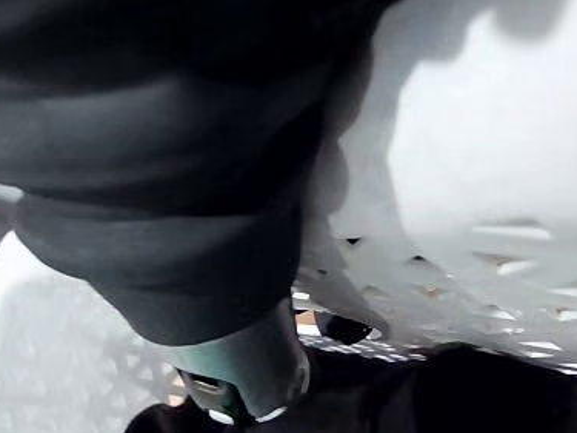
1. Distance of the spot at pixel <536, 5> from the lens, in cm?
5 centimetres
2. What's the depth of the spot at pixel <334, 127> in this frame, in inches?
3 inches
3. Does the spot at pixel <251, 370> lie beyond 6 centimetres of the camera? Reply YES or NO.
YES
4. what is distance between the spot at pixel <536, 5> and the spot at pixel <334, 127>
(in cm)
3 centimetres
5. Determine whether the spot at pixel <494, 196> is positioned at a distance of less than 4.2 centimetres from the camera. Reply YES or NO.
NO
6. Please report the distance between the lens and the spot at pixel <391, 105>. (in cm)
6 centimetres
